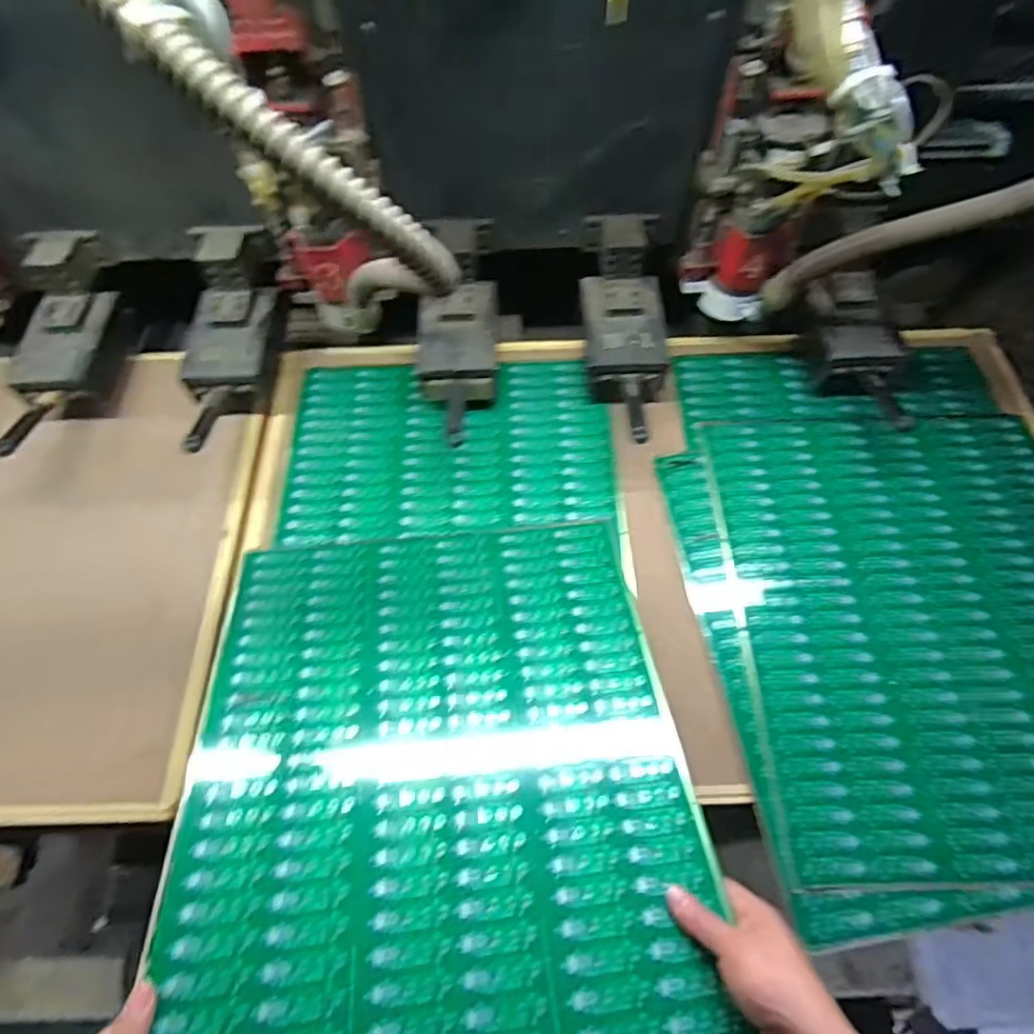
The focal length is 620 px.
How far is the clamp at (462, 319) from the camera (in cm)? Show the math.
Edge pixels: (459, 219), (453, 446)
True span ≈ 30.0 cm
Span in the image = √((459 − 453)² + (446 − 219)²) = 227 px
Distance from the camera = focal length × true span / span in the image = 620 × 30.0 / 227 = 81.9 cm
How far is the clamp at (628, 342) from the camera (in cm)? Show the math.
Edge pixels: (614, 214), (635, 442)
True span ≈ 30.7 cm
Span in the image = √((635 − 614)² + (442 − 214)²) = 229 px
Distance from the camera = focal length × true span / span in the image = 620 × 30.7 / 229 = 83.1 cm
